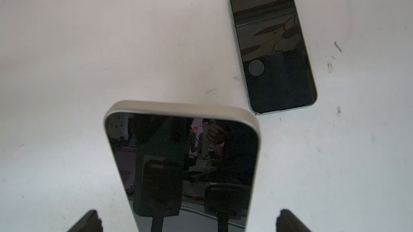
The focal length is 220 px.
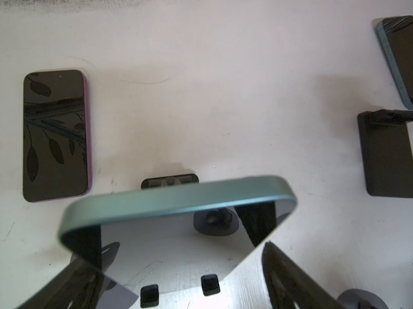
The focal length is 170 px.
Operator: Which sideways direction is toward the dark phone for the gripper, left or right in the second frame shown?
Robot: left
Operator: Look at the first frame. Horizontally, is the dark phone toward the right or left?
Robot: right
